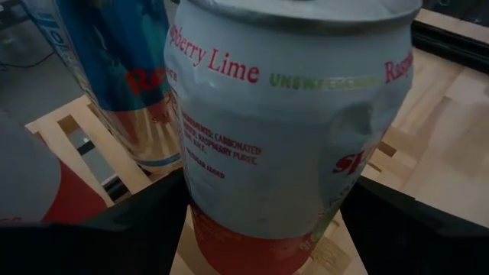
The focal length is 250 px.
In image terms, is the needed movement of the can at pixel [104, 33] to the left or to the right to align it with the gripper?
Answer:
Right
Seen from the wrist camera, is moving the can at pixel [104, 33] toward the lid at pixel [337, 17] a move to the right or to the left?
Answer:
Right
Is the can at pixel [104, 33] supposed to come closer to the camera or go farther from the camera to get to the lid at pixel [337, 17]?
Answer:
Closer
